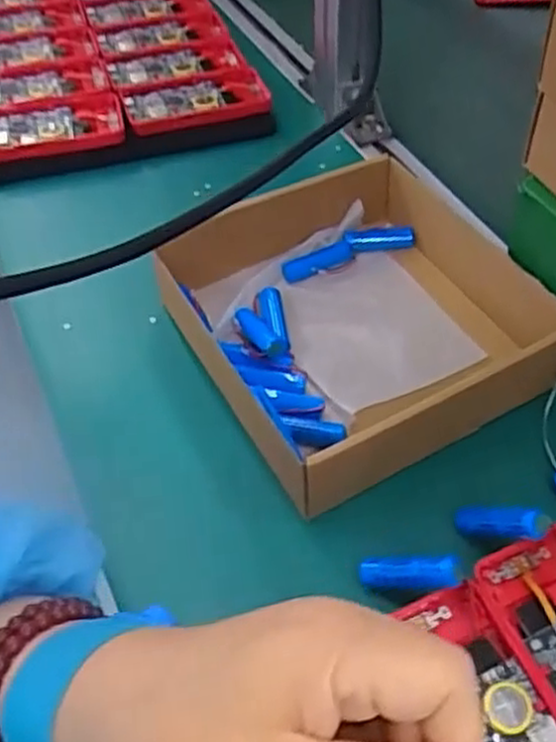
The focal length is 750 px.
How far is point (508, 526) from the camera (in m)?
0.38
